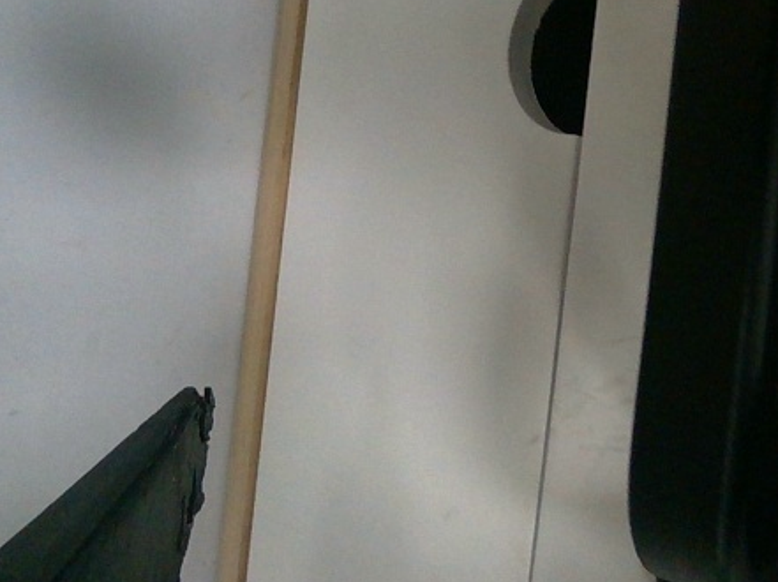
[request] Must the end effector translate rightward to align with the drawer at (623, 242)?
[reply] yes
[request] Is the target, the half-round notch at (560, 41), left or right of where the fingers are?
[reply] right
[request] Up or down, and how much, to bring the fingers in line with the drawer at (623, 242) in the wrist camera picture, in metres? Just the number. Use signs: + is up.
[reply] 0.002
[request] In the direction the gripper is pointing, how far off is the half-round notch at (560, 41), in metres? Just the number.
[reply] 0.078
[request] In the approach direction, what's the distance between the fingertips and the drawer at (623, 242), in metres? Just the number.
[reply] 0.039
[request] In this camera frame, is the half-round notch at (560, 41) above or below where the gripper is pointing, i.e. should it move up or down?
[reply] up
